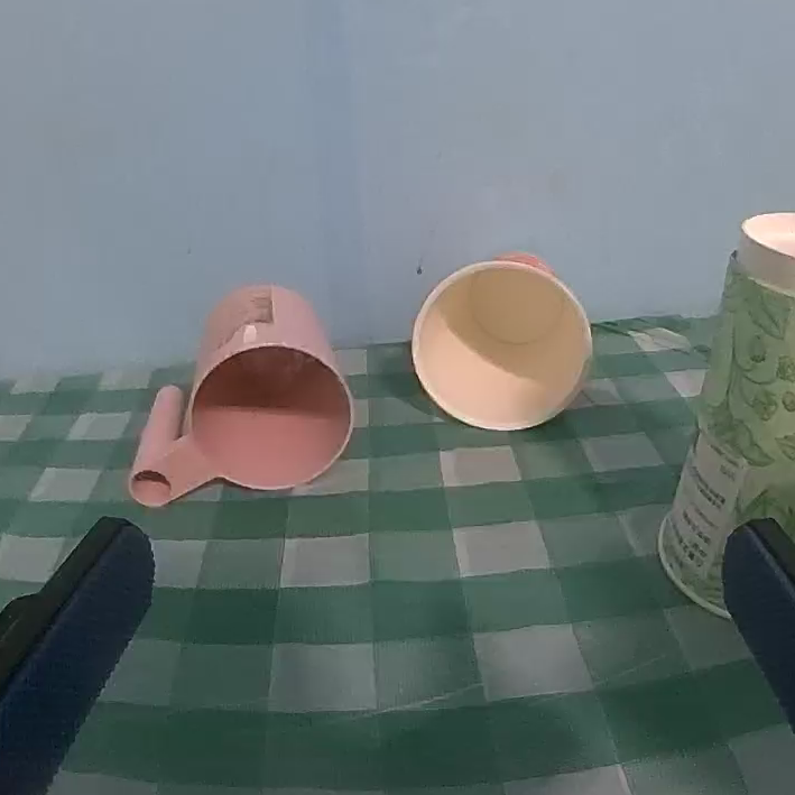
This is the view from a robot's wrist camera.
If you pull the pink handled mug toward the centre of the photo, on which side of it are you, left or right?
Right.
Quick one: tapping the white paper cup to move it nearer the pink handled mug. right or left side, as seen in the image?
Right.
